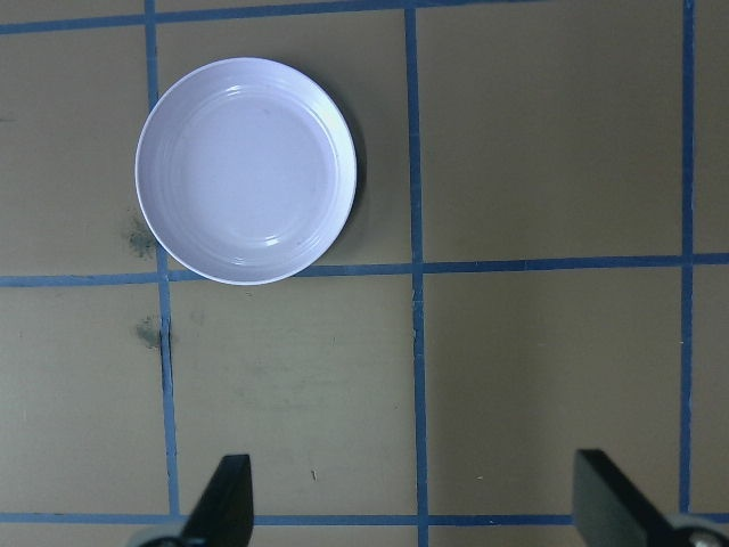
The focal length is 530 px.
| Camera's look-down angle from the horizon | 84° |
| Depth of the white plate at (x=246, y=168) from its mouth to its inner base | 2.2 cm |
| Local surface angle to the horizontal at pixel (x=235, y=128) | 3° |
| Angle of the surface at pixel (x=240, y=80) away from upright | 53° |
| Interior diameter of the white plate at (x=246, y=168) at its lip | 18.7 cm |
